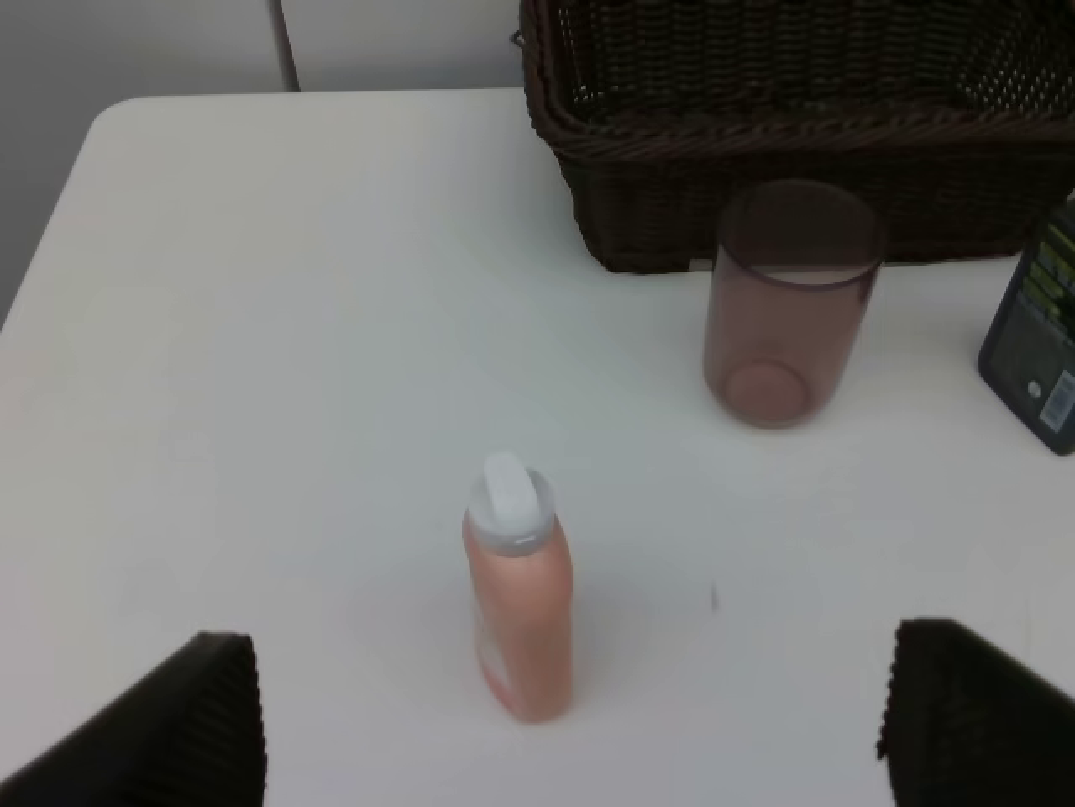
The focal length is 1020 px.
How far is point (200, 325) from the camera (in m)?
0.52
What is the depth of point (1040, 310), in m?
0.43
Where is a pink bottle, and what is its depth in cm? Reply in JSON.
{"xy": [513, 537], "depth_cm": 31.1}
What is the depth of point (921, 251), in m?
0.53
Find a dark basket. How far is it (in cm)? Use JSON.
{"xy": [968, 96], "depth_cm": 60.9}
